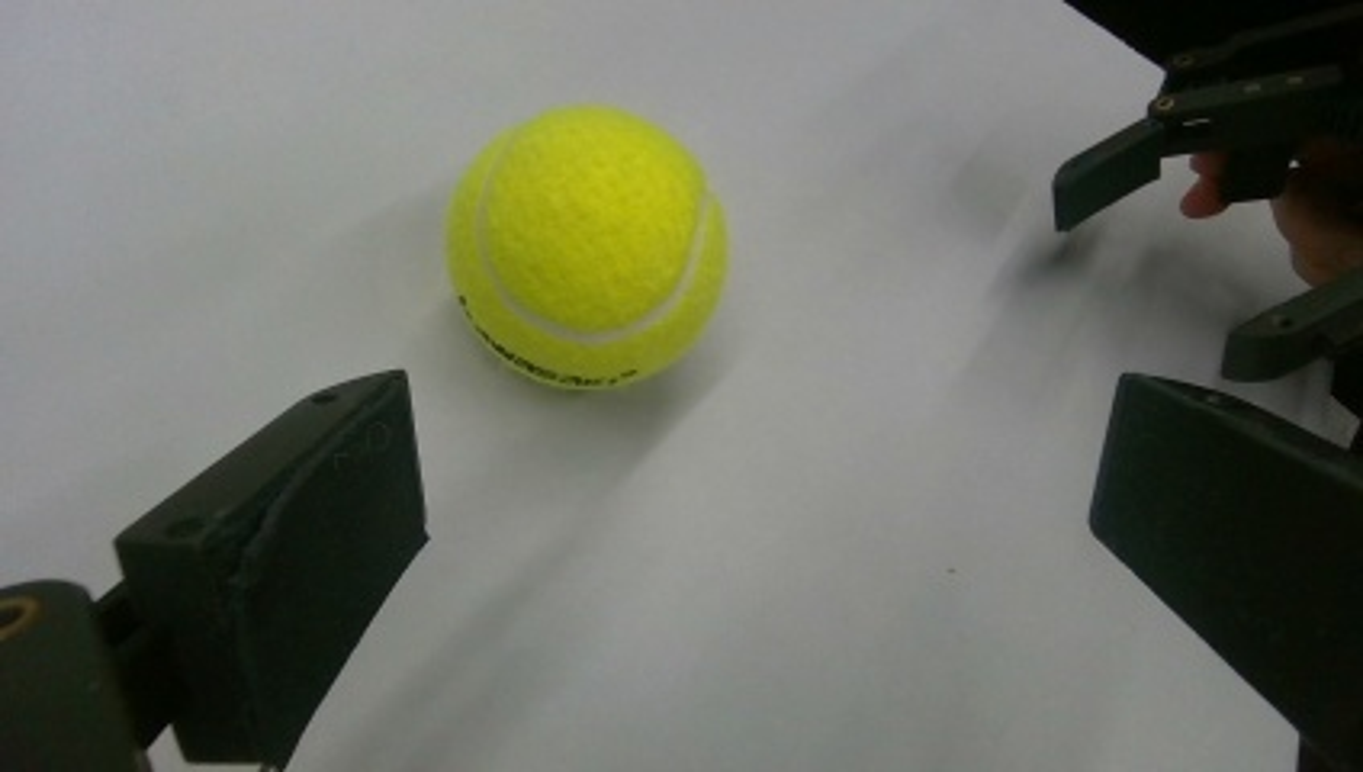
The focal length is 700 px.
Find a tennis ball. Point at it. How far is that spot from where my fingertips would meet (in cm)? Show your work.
Where the fingertips would meet: at (744, 398), depth ≈ 11.2 cm
Tennis ball: at (586, 246), depth ≈ 13.9 cm
Forward = object depth − fingertip depth = 13.9 − 11.2 = 2.7 cm
Right of the fingertips ≈ -2.9 cm
Down from the fingertips ≈ -3.0 cm
Distance = √(forward² + right² + down²) = √(2.7² + (-2.9)² + (-3.0)²) = 5.0 cm
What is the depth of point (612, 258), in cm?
14.0
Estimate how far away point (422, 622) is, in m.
0.15
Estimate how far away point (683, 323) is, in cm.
15.5
